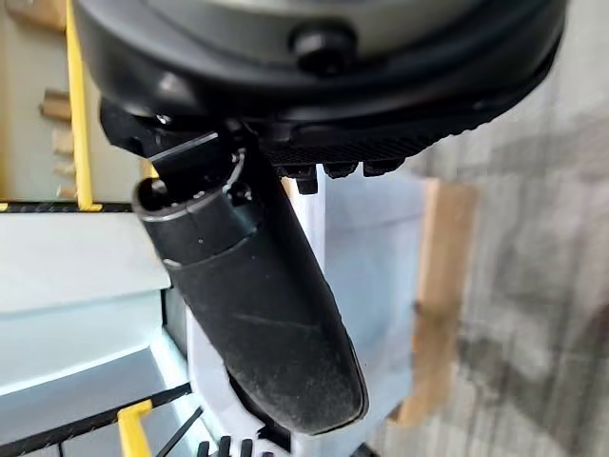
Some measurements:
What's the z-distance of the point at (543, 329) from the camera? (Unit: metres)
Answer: 0.537 m.
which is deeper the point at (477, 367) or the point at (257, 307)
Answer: The point at (477, 367).
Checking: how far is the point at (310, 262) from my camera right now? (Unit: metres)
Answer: 0.075 m.
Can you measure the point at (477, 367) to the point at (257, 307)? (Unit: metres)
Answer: 0.750 m.
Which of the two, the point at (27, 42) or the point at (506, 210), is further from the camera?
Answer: The point at (27, 42).
